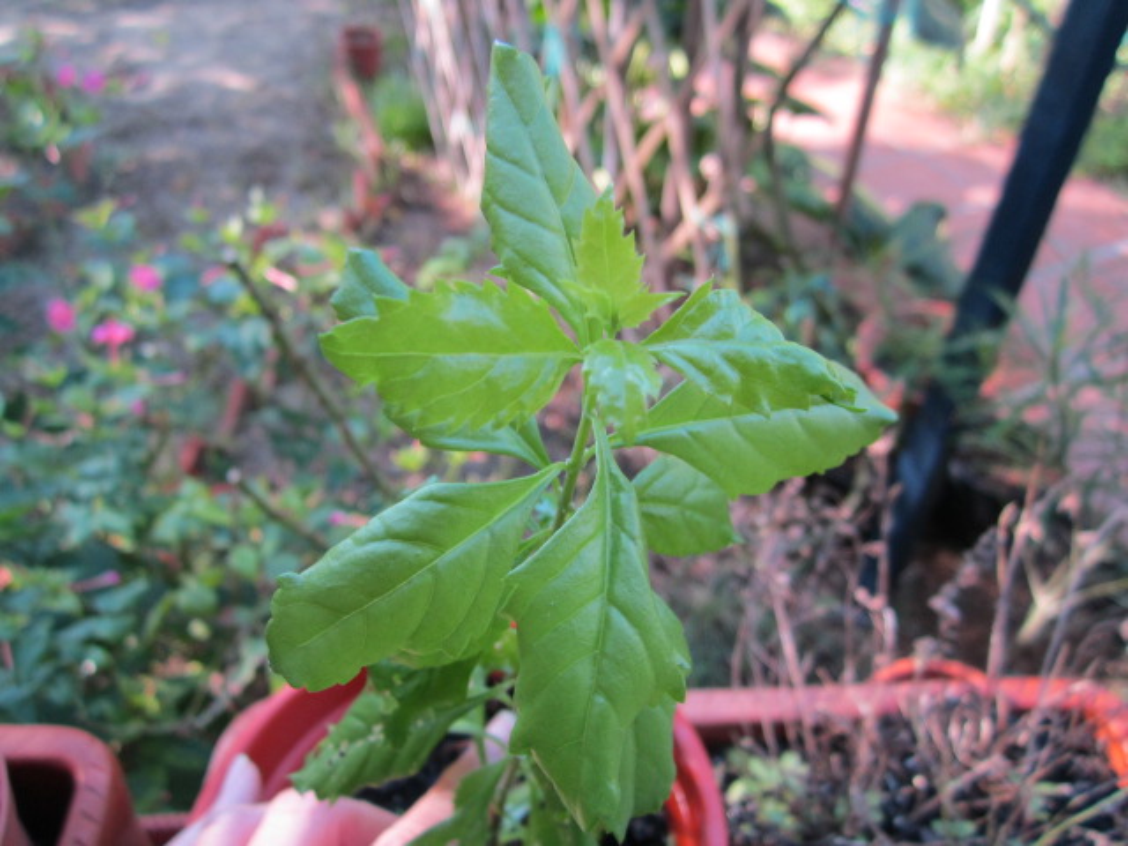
Question: Do you know how wide the new growth leaves near (501, 524) is (inches)?
Answer: 5.0 inches

Question: Actual length of the new growth leaves near (501, 524), please. Use inches.
Answer: 7.5 inches

Question: What's the minimum gripper opening that fits around the green leaf near (591, 651) (inches)?
Answer: 1.5 inches

Question: Actual length of the green leaf near (591, 651), please. Use inches.
Answer: 3.7 inches

Question: The new growth leaves near (501, 524) — depth (inches)?
Answer: 11.3 inches

Question: Which of these two is further from the camera: the red plastic pot rim near (901, 695), the plant stem near (312, 383)?
Answer: The plant stem

